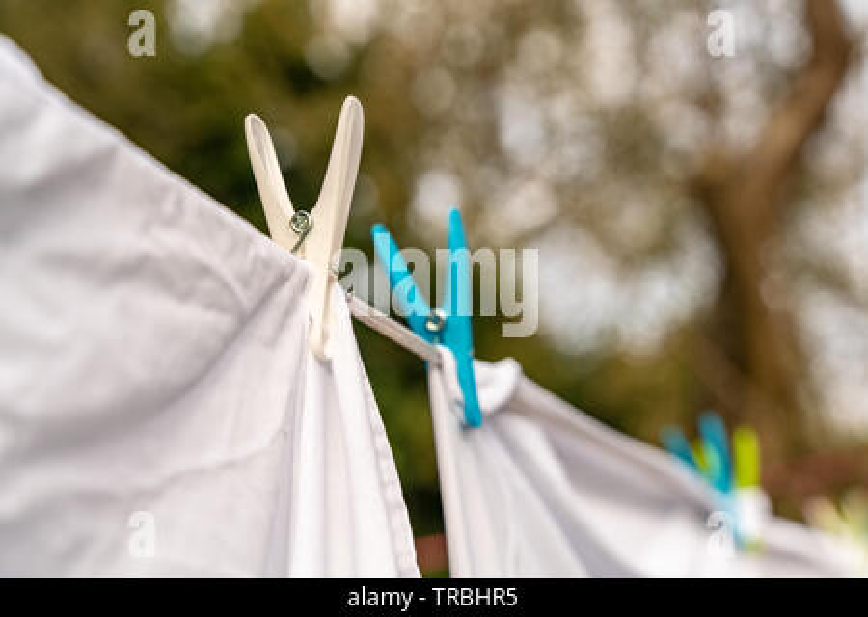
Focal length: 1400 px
Tell me how far into the scene the white clothespin at (x=321, y=218) sits, measured from the camera. Use cm. Roughly is fine.
=> Approximately 44 centimeters.
I'm trying to figure out if the blue clothespin at (x=444, y=317) or the green clothespin at (x=745, y=457) is closer to the camera. Which?
=> The blue clothespin, I think.
Length of the blue clothespin at (x=444, y=317) (longest side) (cm)? Roughly is fine.
=> About 8 centimeters.
Need the white clothespin at (x=321, y=218)'s length. Use cm. Roughly is fine.
=> 8 centimeters end to end.
